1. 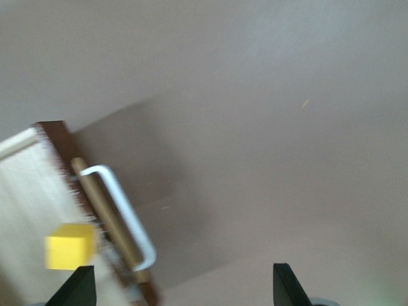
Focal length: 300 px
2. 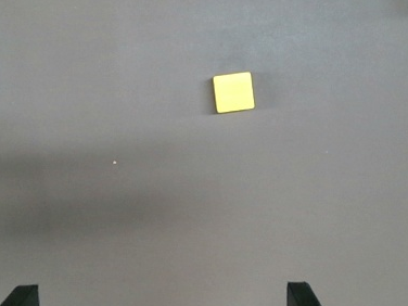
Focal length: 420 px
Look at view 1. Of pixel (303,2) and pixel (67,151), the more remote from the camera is pixel (303,2).
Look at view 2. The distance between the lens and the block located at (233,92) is 568 mm.
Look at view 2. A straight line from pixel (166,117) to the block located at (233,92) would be 107 mm long.
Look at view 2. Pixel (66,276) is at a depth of 652 mm.
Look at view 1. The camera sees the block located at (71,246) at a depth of 418 mm.
